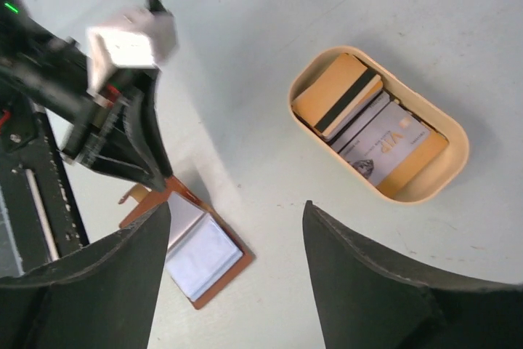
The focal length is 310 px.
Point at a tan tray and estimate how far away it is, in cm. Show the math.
Position in the image: (444, 167)
Opposite edges: (301, 72), (448, 182)
Apparent span = √((448 - 301)² + (182 - 72)²) = 184 px
Physical span ≈ 19.1 cm
Depth = focal length × physical span / apparent span = 310 × 19.1 / 184 = 32.2 cm
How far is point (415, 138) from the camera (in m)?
0.339
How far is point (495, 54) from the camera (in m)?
0.336
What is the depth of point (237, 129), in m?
0.415
